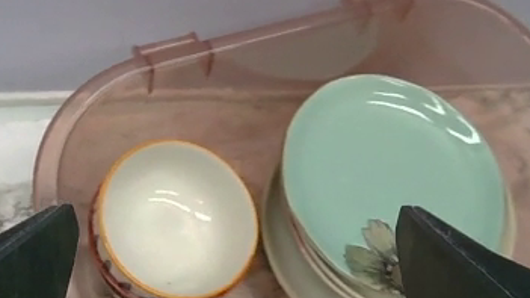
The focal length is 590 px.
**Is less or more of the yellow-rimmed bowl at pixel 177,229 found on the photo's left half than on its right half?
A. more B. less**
A.

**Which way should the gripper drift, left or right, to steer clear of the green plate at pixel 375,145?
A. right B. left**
B.

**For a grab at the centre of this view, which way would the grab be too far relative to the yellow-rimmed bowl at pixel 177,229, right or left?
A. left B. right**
B.

